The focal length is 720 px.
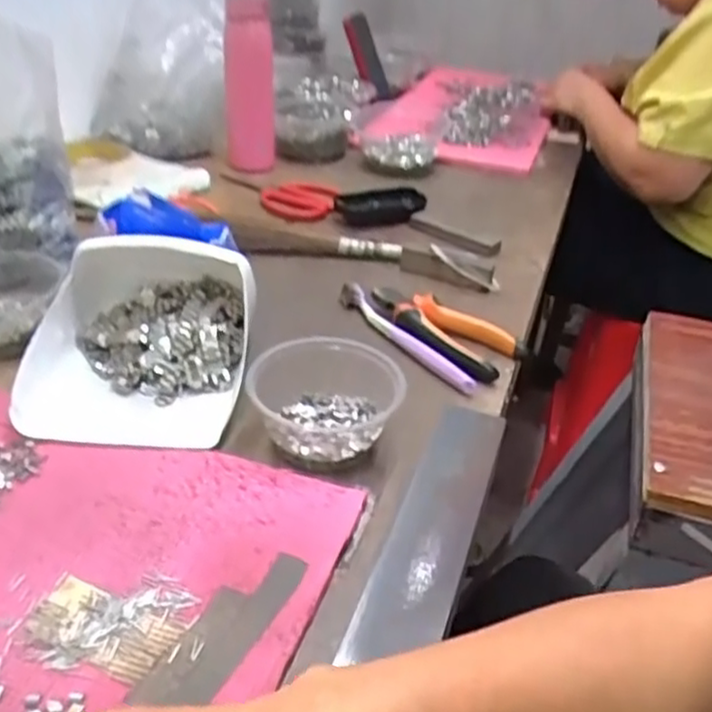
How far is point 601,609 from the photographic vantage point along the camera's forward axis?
32.6cm

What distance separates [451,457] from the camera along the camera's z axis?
1.655ft

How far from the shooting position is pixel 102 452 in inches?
19.04

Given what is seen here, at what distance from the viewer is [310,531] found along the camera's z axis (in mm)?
436

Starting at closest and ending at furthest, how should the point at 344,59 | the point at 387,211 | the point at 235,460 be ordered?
the point at 235,460
the point at 387,211
the point at 344,59

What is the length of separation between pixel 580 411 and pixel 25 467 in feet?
3.591

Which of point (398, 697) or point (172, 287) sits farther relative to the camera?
point (172, 287)

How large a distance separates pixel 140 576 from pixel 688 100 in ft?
3.345

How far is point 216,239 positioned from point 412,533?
35.2 cm

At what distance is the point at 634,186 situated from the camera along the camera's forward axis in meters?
1.084

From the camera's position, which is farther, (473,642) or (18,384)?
(18,384)

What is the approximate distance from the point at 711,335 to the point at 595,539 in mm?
335

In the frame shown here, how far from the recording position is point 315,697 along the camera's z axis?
0.890 feet

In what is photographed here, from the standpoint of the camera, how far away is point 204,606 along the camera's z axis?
15.26 inches

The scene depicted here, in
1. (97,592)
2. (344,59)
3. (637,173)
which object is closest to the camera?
(97,592)

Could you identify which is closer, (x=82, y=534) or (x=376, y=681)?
(x=376, y=681)

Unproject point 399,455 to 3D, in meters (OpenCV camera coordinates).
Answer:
(0.030, 0.069, 0.505)

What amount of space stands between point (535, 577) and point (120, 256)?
17.29 inches

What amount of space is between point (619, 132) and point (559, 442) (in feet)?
1.813

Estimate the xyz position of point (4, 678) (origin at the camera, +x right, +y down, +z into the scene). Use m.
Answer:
(-0.169, 0.155, 0.348)

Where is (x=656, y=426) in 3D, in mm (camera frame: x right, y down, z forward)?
(255, 60, 613)

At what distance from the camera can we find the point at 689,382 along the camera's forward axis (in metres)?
0.687

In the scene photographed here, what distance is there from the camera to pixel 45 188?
0.655m
